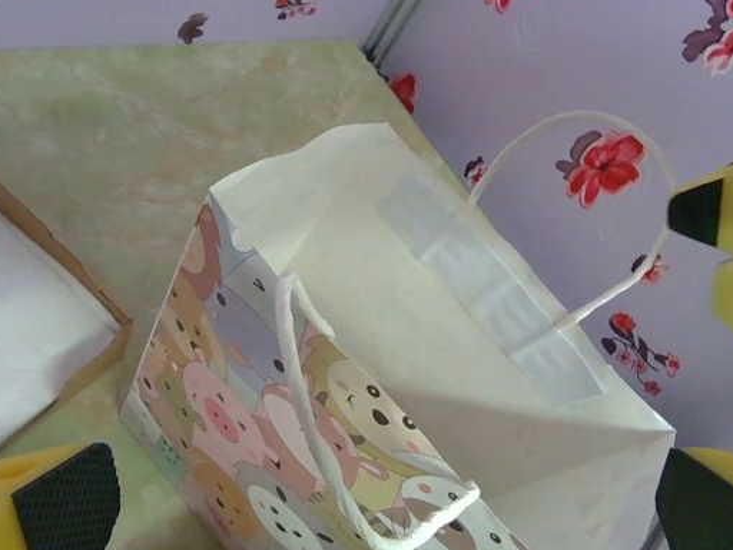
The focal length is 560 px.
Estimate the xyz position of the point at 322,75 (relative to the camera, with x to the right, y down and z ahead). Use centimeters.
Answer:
(-5.7, -26.4, 73.8)

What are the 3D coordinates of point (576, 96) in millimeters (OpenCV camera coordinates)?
(261, -222, 687)

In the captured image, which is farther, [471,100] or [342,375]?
[471,100]

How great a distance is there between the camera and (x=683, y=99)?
608 millimetres

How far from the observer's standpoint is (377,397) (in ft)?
0.67

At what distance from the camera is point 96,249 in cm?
46.6

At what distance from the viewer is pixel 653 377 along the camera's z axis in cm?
72.7

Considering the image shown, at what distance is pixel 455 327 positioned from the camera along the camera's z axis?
0.32 metres

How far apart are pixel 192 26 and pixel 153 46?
0.162 feet

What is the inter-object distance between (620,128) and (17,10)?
25.20 inches

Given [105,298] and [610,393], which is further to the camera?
[105,298]

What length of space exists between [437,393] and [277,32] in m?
0.56

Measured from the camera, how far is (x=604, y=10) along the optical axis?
24.98 inches

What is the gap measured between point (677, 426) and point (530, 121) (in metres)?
0.44

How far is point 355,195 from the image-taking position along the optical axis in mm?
312

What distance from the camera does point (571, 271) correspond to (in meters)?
0.76

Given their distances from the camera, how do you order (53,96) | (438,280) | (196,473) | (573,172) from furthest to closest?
1. (573,172)
2. (53,96)
3. (196,473)
4. (438,280)

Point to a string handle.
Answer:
(583, 116)
